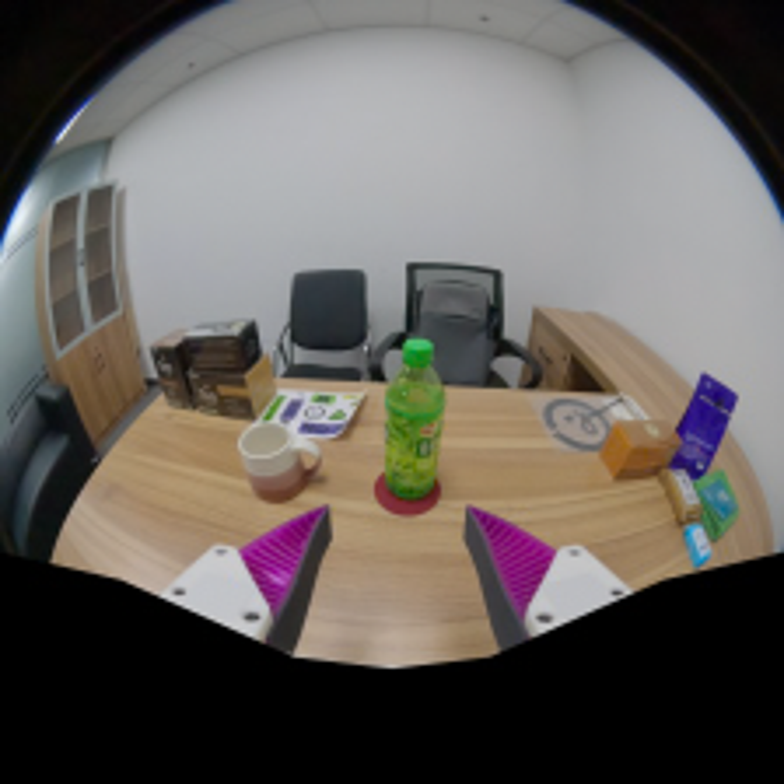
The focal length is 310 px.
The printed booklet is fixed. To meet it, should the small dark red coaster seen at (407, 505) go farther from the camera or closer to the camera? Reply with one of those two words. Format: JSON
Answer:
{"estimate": "farther"}
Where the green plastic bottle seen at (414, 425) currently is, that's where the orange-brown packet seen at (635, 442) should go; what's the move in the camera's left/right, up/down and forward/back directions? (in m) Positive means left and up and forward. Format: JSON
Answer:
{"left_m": 0.342, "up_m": 0.043, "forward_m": -0.030}
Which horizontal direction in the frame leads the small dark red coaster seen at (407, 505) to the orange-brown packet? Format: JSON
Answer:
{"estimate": "right"}
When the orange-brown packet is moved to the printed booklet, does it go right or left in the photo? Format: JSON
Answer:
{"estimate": "left"}
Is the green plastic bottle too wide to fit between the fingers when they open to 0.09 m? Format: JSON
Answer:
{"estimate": false}
